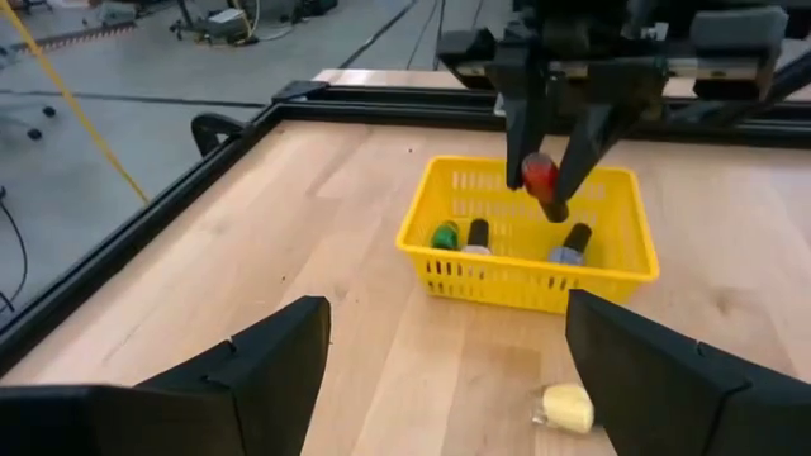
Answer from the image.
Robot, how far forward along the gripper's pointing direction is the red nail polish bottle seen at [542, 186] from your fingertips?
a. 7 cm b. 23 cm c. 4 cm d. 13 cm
d. 13 cm

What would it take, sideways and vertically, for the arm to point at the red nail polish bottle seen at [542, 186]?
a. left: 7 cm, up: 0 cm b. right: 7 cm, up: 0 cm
b. right: 7 cm, up: 0 cm

